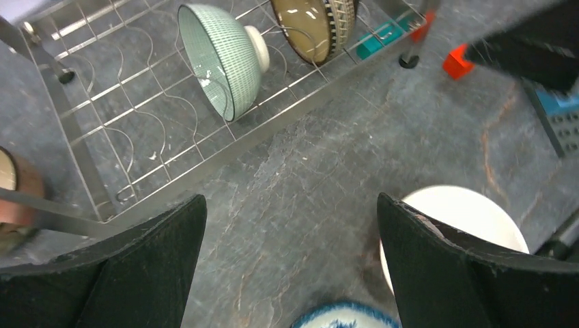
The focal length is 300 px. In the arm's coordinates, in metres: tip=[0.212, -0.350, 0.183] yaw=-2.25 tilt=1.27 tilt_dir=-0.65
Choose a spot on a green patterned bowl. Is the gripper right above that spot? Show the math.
Green patterned bowl: at (226, 48)
Where the gripper would land: (305, 243)
Offset right in the picture ≈ -0.056 m
Offset up in the picture ≈ 0.139 m
Picture right, in the arm's axes = (cos(yaw), sin(yaw)) = (cos(-2.25), sin(-2.25)) = (-0.628, -0.778)
Picture up, in the arm's axes = (-sin(yaw), cos(yaw)) = (0.778, -0.628)
Move = offset right × picture right + offset up × picture up = -0.056 × (-0.628, -0.778) + 0.139 × (0.778, -0.628) = (0.143, -0.044) m
Target = tip + move = (0.212, -0.350) + (0.143, -0.044) = (0.355, -0.394) m
Distance to move = √(0.143² + (-0.044)²) = 0.150 m
Lined up (within 0.02 m)? 0.150 ≥ 0.02, so no
